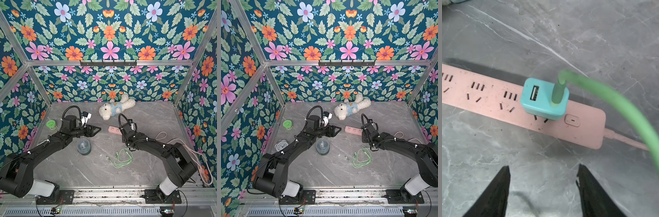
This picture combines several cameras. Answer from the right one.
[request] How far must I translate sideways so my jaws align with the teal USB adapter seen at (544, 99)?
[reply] Right: 0.3cm
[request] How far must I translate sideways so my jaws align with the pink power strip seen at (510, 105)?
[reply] Left: 3.6cm
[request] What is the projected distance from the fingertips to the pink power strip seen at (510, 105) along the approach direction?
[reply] 6.9cm
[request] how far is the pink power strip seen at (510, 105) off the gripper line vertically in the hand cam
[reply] Up: 1.5cm
